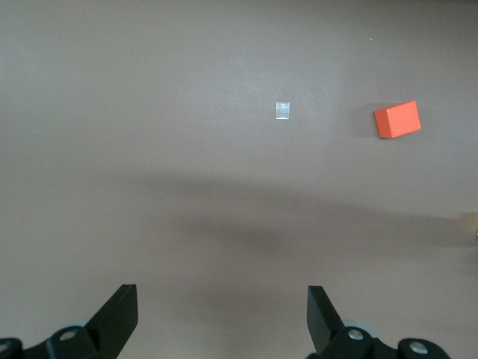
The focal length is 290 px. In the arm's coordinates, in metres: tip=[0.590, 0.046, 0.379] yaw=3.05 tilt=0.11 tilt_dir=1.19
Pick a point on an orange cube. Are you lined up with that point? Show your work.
Orange cube: at (397, 120)
Where the gripper would land: (242, 176)
Offset right in the image ~ 0.258 m
Offset up in the image ~ 0.094 m
Image right, in the arm's axes = (cos(yaw), sin(yaw)) = (cos(3.05), sin(3.05)) = (-0.996, 0.091)
Image up, in the arm's axes = (-sin(yaw), cos(yaw)) = (-0.091, -0.996)
Move = offset right * image right + offset up * image up = 0.258 * (-0.996, 0.091) + 0.094 * (-0.091, -0.996) = (-0.266, -0.070) m
New position = tip + move = (0.590, 0.046) + (-0.266, -0.070) = (0.324, -0.024) m
Distance to move = sqrt((-0.266)**2 + (-0.070)**2) = 0.275 m
Lined up (within 0.02 m)? 0.275 >= 0.02, so no
